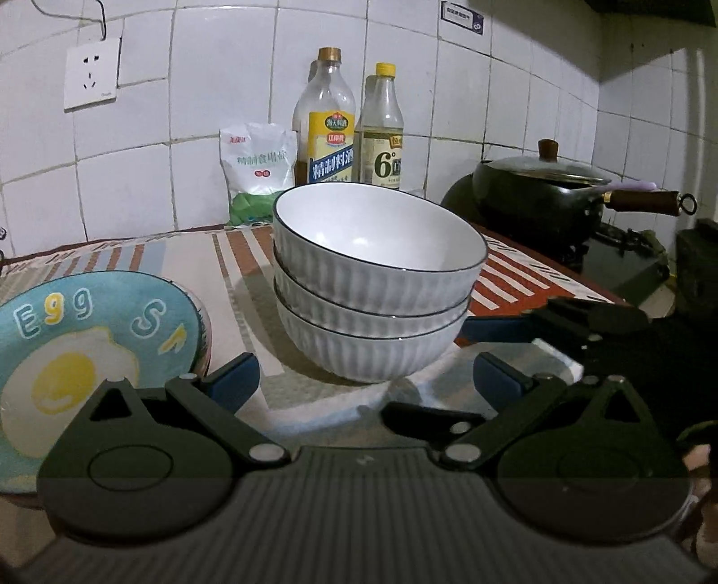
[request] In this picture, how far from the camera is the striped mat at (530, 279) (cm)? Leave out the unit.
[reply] 35.8
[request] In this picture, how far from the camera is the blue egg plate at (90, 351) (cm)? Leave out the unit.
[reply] 16.4
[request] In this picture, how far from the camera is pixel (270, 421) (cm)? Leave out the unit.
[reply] 17.0
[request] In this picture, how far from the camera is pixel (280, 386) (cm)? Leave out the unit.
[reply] 19.6
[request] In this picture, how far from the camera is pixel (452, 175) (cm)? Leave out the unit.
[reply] 65.6
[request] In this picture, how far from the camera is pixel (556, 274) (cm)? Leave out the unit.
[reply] 37.6
